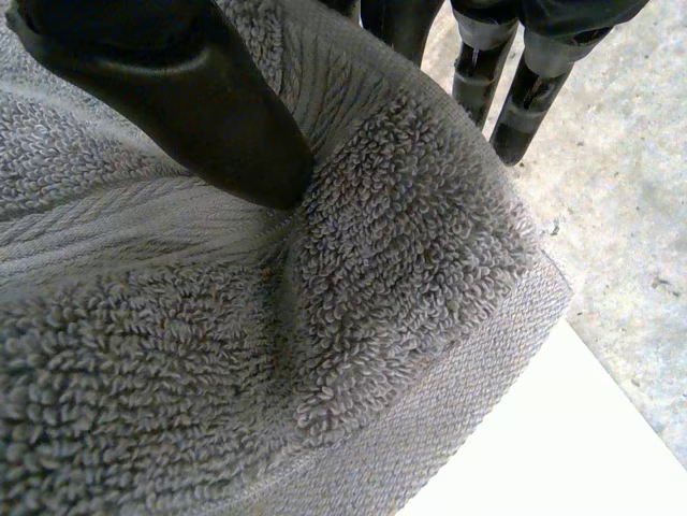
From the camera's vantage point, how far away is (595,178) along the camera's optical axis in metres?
0.487

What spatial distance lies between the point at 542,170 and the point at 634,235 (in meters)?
0.125

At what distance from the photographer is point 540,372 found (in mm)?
402

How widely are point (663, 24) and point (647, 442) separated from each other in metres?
0.444

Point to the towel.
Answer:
[268,355]

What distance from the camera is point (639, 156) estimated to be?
0.461m

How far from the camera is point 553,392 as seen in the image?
1.292 feet

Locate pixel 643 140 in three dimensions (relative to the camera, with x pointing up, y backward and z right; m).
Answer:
(0.125, -0.457, 0.332)

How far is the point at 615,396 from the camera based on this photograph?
1.556ft

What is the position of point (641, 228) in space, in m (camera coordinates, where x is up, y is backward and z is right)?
(0.029, -0.467, 0.336)

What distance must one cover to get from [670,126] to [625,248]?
0.446ft

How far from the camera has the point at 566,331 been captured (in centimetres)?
49.2

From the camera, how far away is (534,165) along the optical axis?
1.707 feet

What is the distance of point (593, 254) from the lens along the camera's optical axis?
49.6 cm

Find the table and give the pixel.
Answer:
(537, 452)

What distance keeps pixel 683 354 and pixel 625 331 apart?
0.056 metres
